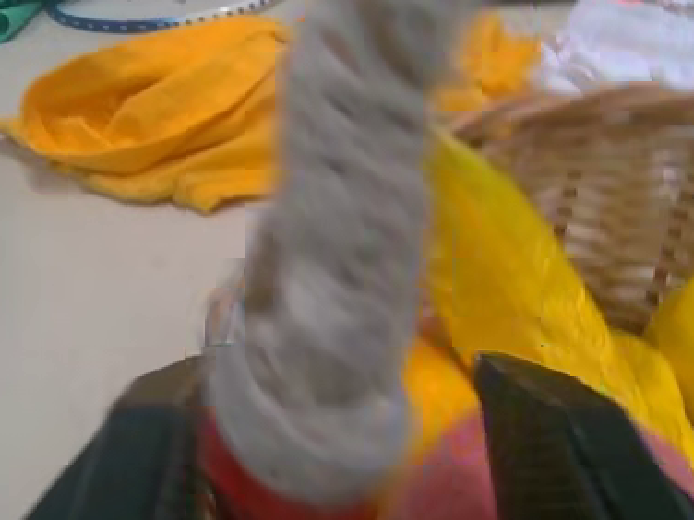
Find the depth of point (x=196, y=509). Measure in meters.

0.076

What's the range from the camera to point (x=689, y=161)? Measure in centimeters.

24.2

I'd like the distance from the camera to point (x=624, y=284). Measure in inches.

10.0

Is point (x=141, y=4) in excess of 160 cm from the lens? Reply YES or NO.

NO

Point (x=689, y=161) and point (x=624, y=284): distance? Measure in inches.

1.7

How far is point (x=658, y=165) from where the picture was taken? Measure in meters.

0.244

